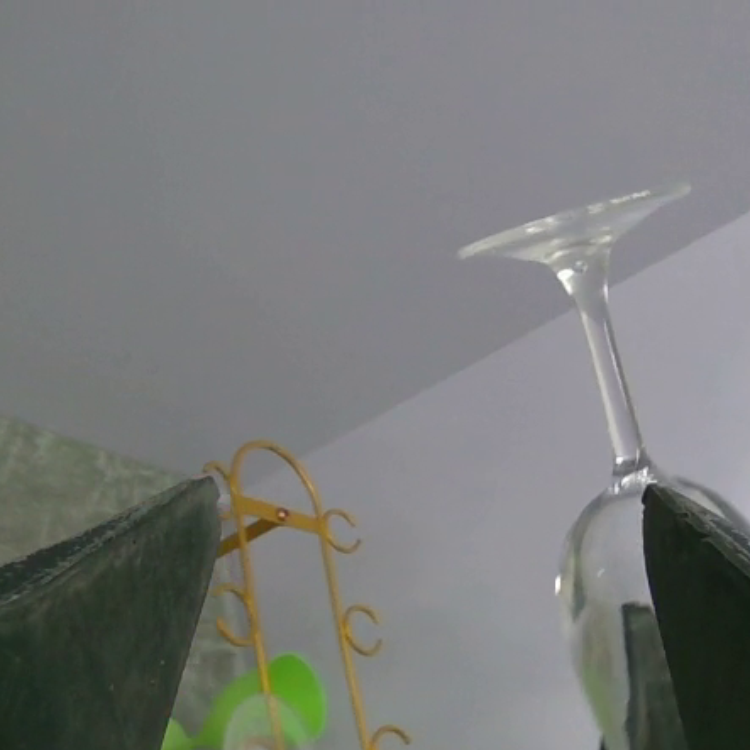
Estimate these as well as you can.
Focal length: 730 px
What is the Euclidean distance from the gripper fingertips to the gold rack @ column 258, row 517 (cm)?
The gold rack @ column 258, row 517 is 32.8 cm away.
